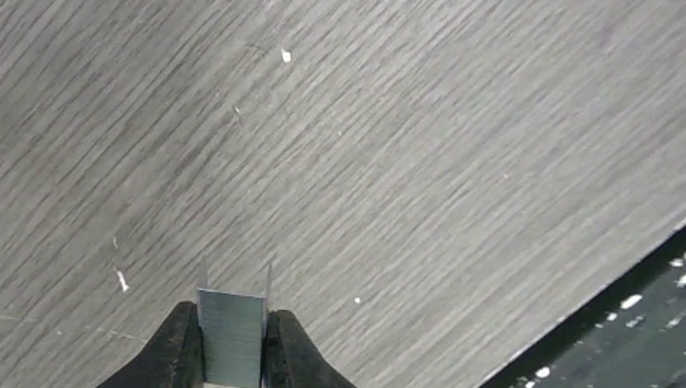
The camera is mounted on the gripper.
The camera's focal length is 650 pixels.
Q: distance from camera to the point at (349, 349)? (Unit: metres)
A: 0.209 metres.
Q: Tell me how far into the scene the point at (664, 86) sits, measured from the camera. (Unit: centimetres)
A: 20.3 centimetres.
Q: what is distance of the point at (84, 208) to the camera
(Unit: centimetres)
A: 17.1 centimetres.
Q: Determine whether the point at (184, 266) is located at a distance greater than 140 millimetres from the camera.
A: Yes.
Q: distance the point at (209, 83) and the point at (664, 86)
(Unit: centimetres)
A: 12.9 centimetres.
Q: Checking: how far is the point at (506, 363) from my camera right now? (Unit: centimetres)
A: 22.6 centimetres.
